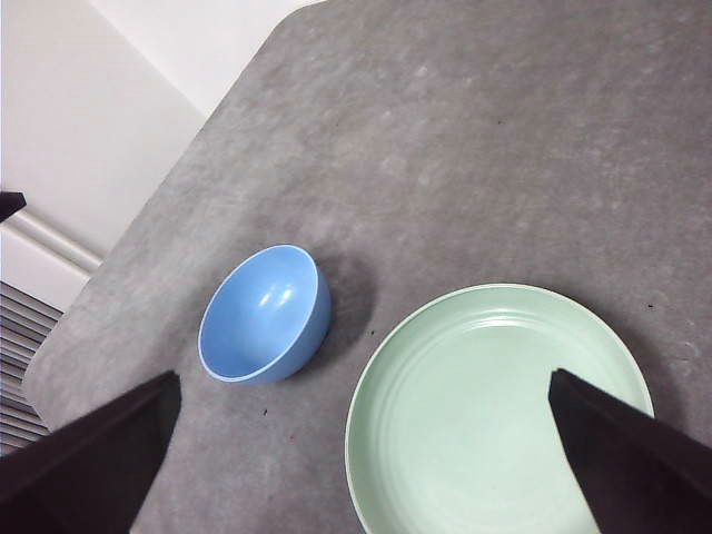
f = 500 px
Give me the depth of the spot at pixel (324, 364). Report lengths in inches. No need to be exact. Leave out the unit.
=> 18
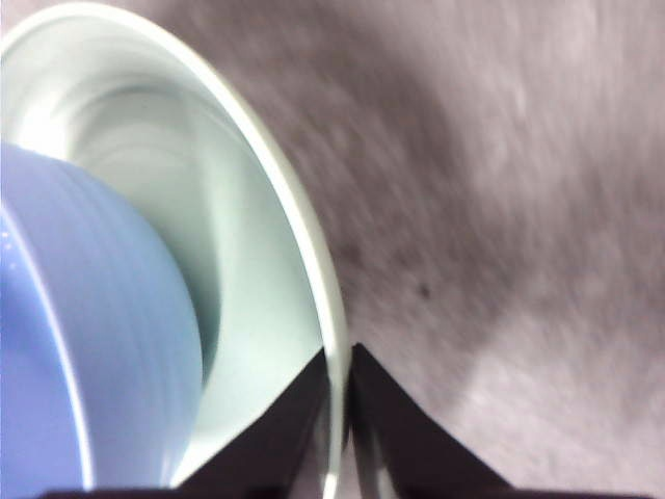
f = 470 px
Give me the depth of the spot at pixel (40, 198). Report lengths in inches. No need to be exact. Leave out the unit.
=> 4
